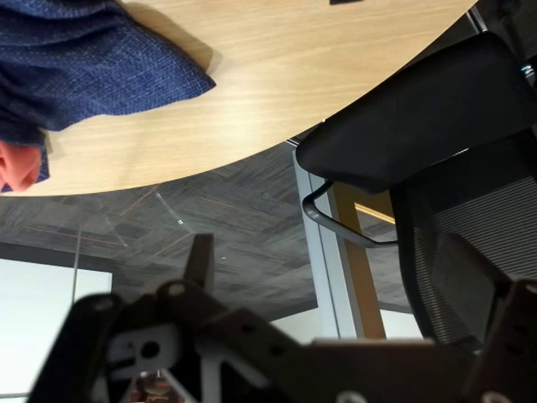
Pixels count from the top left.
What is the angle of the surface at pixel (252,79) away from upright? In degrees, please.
90
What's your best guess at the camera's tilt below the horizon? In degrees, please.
26
